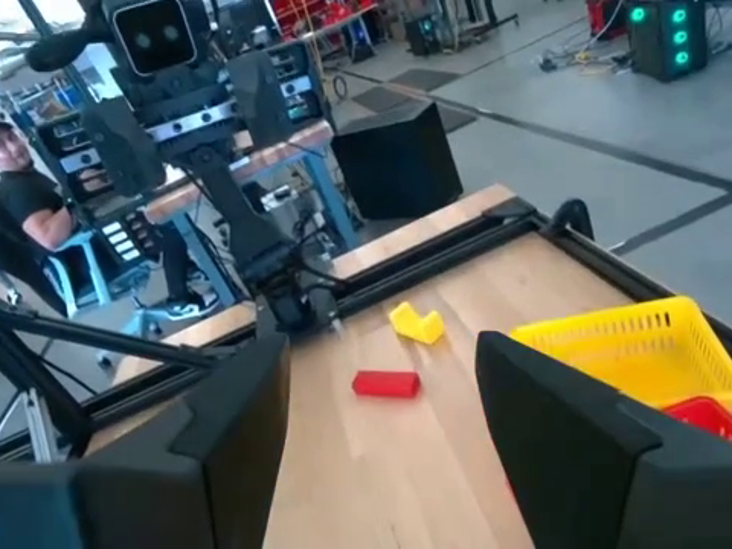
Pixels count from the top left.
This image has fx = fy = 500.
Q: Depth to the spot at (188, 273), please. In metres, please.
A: 2.05 m.
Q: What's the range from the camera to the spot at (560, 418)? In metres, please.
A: 0.08 m.
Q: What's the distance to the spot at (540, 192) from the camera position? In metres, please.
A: 2.57 m.
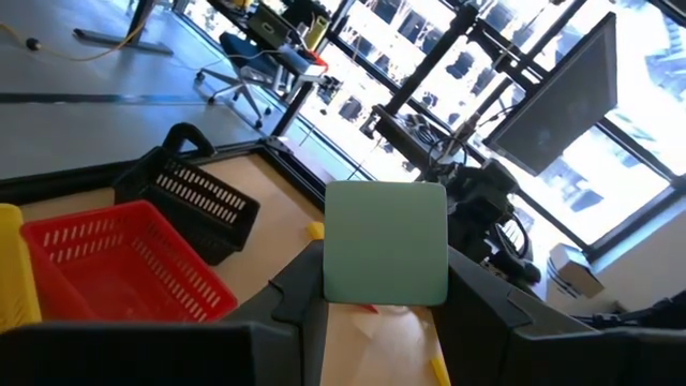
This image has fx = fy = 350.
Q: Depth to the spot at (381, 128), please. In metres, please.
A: 1.20 m.
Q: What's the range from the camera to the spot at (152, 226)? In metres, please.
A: 0.37 m.
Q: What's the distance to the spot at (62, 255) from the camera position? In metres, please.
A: 0.31 m.
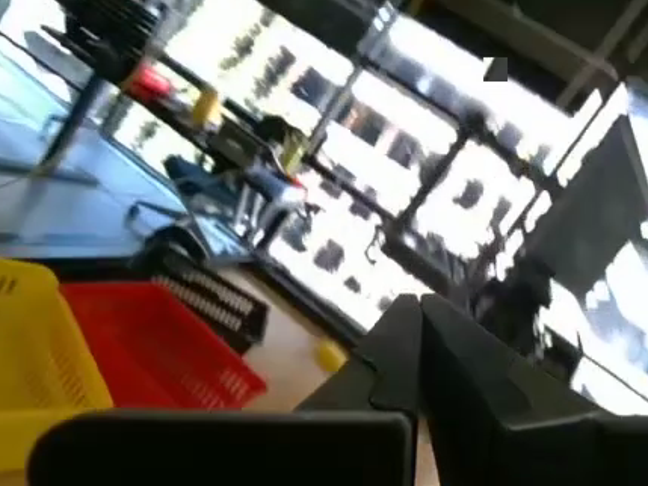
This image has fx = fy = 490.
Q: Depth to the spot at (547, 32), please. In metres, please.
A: 3.22 m.
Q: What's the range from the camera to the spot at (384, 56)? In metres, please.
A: 3.60 m.
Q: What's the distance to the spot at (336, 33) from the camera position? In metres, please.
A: 3.68 m.
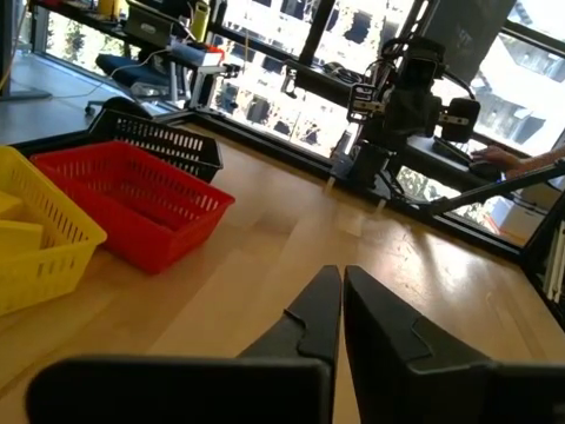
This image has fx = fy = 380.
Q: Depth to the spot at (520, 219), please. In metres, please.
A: 3.24 m.
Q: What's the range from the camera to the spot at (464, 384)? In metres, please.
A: 0.04 m.
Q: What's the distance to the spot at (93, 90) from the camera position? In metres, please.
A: 3.53 m.
